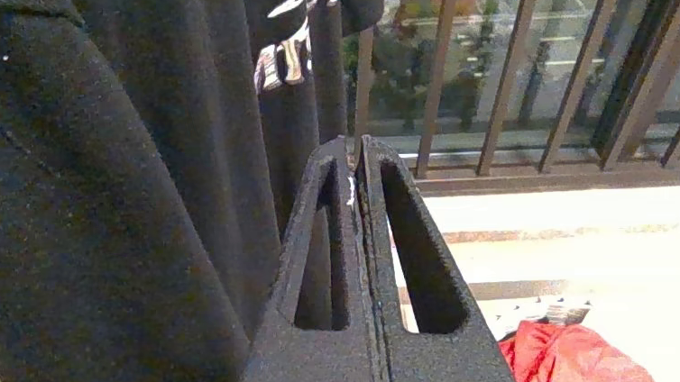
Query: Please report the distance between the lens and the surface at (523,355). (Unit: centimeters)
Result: 92.4 cm.
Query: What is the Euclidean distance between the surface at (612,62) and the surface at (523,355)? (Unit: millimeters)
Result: 585 mm.
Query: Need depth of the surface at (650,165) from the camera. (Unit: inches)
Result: 49.6 in.
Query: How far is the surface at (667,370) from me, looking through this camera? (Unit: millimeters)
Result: 949 mm.
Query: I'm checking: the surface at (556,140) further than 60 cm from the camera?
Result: Yes.
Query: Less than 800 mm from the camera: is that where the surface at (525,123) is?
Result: No.
